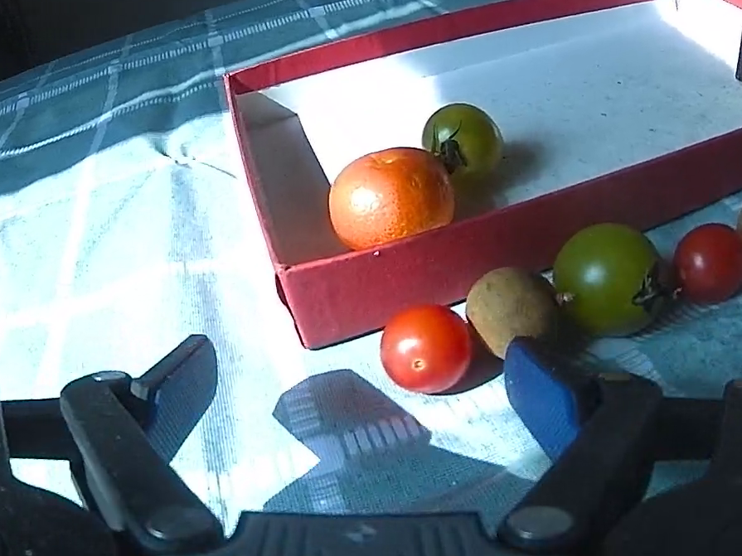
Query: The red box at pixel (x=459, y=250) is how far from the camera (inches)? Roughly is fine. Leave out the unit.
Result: 7
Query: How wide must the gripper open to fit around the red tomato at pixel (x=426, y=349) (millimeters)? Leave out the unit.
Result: 26
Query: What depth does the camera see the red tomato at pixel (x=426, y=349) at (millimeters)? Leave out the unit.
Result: 162
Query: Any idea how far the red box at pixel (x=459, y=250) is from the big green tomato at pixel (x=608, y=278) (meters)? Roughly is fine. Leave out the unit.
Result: 0.05
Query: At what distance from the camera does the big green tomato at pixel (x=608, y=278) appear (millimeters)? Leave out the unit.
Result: 162
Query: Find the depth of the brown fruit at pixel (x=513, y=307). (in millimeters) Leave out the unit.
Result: 163
